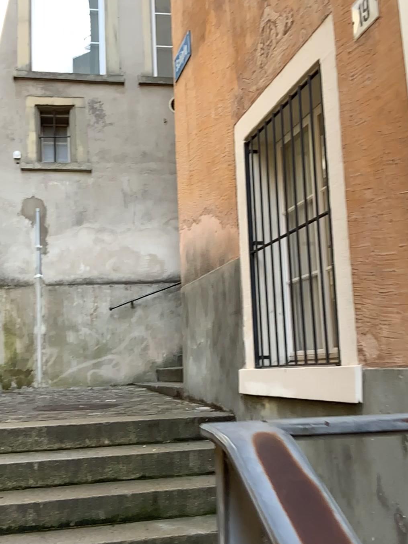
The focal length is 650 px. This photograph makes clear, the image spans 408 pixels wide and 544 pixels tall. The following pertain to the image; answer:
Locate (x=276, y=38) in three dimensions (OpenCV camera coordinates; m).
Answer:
(0.39, -1.26, 3.56)

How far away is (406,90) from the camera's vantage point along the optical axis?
2.37 metres

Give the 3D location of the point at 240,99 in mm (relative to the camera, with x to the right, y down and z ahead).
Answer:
(222, -1070, 4054)

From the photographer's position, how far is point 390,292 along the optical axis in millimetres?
2476

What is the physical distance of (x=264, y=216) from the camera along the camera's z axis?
4123mm

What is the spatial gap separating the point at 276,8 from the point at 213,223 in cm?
162

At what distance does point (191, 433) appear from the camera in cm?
410

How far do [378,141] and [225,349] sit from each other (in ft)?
6.87

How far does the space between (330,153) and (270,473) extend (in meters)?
2.67

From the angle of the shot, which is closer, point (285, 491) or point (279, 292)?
point (285, 491)

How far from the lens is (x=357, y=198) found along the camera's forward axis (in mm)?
2730

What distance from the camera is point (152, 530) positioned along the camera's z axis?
123 inches

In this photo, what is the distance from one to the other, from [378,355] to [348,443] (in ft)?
1.69

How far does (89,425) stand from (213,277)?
54.7 inches

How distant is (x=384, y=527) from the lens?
2503 mm

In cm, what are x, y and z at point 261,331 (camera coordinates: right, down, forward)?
(34, 36, 390)

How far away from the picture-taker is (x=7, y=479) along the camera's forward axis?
350 centimetres

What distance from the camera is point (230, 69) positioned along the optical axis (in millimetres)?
4198

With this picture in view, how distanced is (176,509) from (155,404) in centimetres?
104
